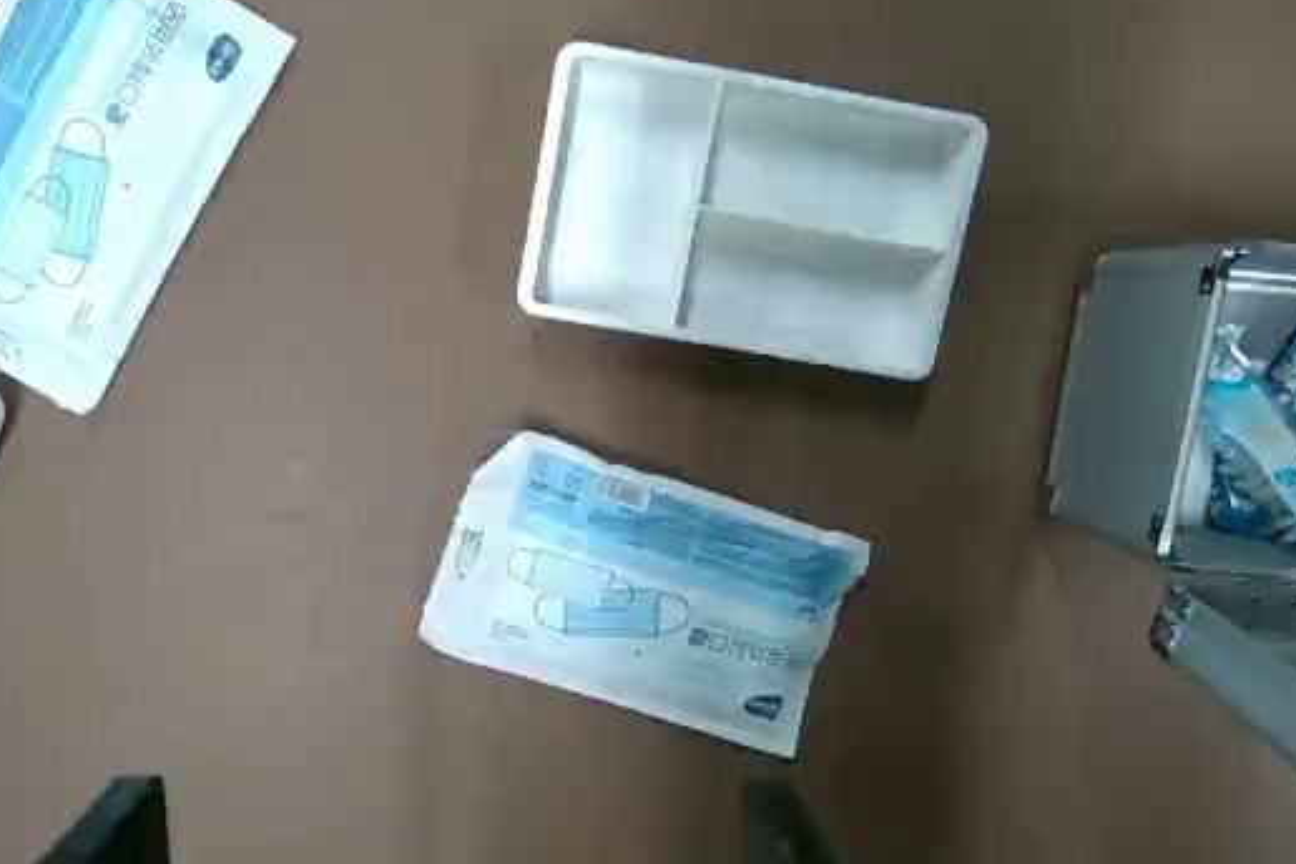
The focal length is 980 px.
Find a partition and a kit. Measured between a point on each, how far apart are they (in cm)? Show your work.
Partition: pixel (754, 212), depth ≈ 54.9 cm
Kit: pixel (1189, 443), depth ≈ 46.6 cm
Offset across the image ≈ 23.2 cm
Depth offset = 54.9 − 46.6 = 8.3 cm
Distance = √(offset across the image² + depth offset²) = √(23.2² + 8.3²) = 24.6 cm
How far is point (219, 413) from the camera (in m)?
0.572
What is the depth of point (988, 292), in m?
0.567
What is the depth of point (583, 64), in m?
0.528
